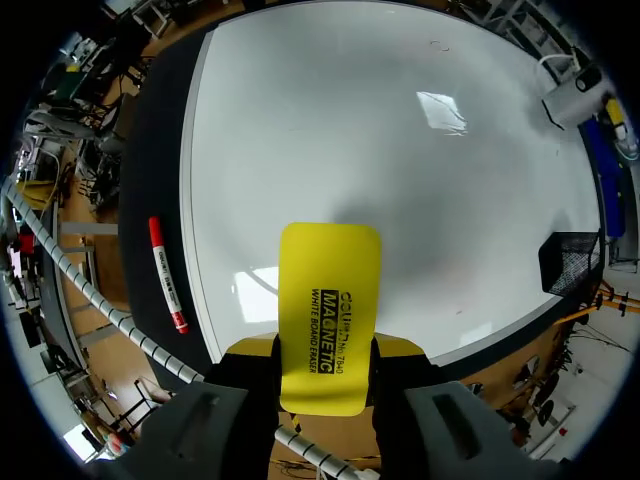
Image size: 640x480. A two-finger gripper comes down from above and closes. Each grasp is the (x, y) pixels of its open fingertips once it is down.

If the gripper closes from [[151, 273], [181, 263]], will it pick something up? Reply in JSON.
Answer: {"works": true}

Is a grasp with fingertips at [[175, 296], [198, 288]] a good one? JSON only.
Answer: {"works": false, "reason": "finger_hits_object"}

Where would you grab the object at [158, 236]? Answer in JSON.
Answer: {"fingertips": [[155, 281], [180, 266]]}

